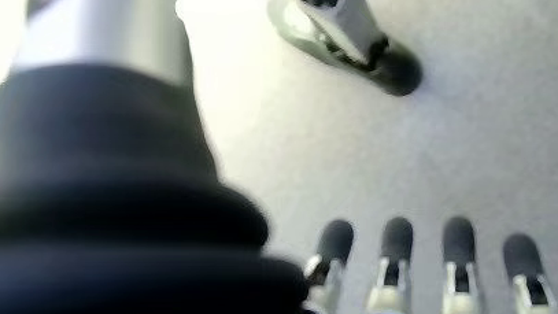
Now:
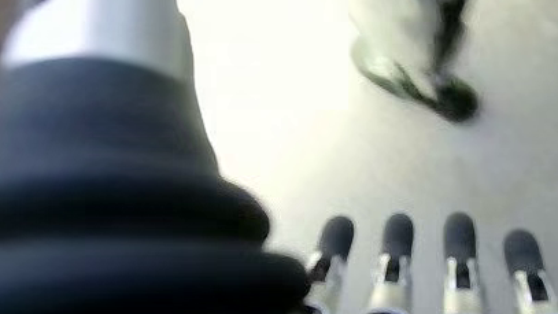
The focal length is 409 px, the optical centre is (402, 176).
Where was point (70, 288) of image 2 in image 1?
on the gripper
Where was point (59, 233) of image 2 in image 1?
on the gripper
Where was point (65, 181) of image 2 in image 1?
on the gripper
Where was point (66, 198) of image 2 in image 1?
on the gripper
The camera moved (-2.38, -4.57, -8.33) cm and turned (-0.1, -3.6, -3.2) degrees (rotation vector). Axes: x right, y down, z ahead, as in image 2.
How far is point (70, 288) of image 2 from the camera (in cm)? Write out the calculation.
Same point in image 1: it moves with the camera, so can't triangulate
Depth ≈ 4.3 cm
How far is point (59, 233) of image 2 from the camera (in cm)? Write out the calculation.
Same point in image 1: it moves with the camera, so can't triangulate
Depth ≈ 4.5 cm
